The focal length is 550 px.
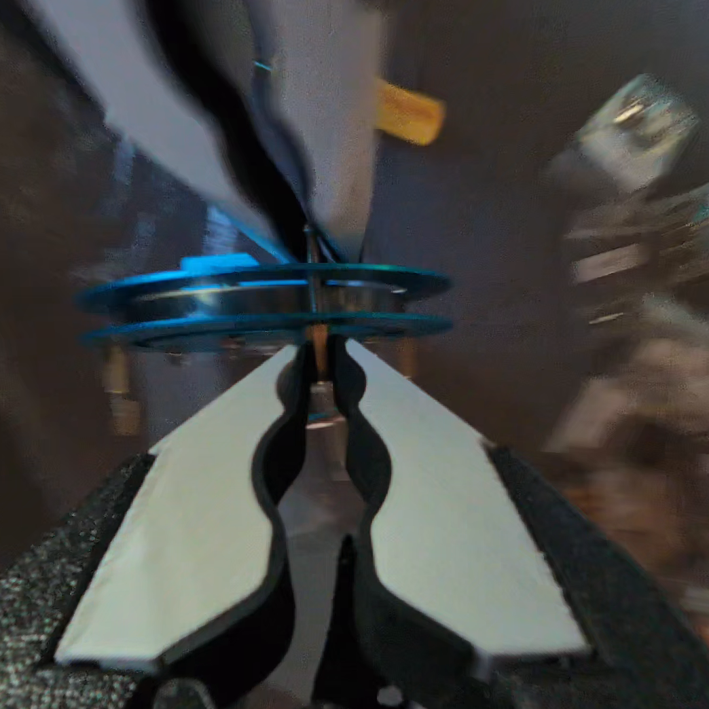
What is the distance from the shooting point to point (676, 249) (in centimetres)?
26.4

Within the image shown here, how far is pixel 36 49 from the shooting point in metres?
0.110

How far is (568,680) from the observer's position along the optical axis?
5.9 cm

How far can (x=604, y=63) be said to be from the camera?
257 mm

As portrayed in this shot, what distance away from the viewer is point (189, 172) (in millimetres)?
126

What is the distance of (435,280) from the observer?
15.2 cm
